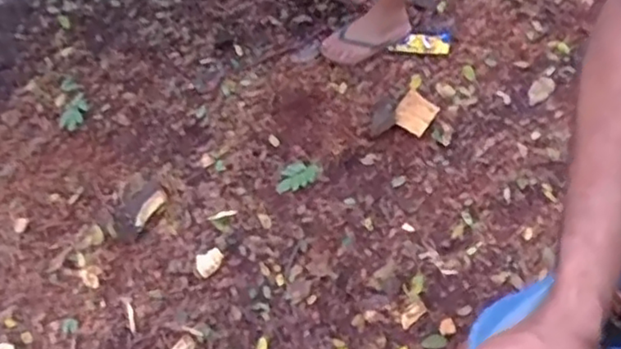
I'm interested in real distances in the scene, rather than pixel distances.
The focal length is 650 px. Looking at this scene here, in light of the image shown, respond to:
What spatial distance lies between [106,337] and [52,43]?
81.7cm

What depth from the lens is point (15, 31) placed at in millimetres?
1750

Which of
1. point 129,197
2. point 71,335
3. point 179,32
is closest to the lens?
point 71,335

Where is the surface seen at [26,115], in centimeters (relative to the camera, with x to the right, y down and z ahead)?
(-70.8, -14.8, 163.2)

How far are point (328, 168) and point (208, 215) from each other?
0.30 meters

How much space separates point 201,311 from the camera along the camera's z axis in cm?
140.3

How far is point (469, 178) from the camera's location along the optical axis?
1.50m

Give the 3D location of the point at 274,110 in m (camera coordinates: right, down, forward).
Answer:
(-0.088, -0.159, 1.624)

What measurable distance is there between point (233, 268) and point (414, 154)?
496 millimetres

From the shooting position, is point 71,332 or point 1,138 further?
point 1,138

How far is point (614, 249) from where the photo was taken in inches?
19.07

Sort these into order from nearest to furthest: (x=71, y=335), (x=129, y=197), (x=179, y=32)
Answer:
(x=71, y=335)
(x=129, y=197)
(x=179, y=32)

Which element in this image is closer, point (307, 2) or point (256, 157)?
point (256, 157)

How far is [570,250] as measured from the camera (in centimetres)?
49.3

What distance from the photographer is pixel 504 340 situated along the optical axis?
0.49 m

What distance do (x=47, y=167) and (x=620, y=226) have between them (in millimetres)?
1382

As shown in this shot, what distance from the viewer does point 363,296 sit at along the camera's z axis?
1405 mm

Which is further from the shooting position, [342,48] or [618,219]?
[342,48]

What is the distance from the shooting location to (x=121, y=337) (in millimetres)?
1377

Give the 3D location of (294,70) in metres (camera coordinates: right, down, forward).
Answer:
(-0.041, -0.266, 1.667)

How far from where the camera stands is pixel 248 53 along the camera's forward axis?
1.72 meters

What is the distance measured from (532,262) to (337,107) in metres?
0.58

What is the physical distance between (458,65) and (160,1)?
0.81 metres
